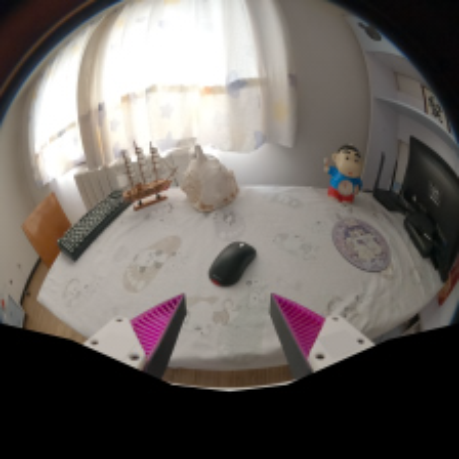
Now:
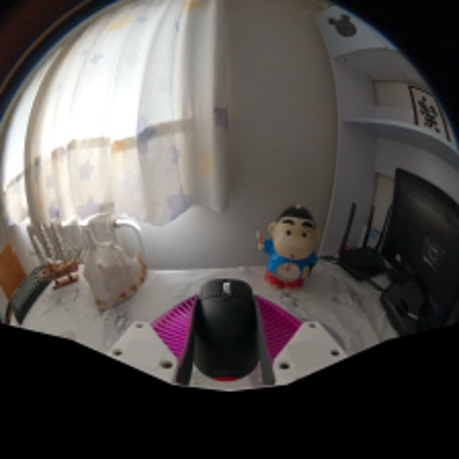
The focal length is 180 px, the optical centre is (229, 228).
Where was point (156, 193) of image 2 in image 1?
[246, 127]
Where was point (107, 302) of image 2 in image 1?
[212, 205]
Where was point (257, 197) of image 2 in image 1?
[314, 141]
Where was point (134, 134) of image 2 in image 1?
[223, 83]
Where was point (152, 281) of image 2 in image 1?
[245, 192]
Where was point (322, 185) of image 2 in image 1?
[360, 139]
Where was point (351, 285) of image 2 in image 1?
[384, 211]
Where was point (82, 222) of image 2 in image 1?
[162, 154]
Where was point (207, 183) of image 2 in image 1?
[281, 125]
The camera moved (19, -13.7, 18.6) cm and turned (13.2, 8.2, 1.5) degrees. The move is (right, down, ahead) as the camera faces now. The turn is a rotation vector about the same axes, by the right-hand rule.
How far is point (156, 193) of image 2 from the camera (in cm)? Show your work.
Match in image 1: (246, 127)
Lens distortion: too large to triangulate
Depth: about 51.9 cm
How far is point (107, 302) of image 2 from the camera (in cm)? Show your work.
Match in image 1: (212, 205)
Lens distortion: too large to triangulate
Depth: about 35.5 cm
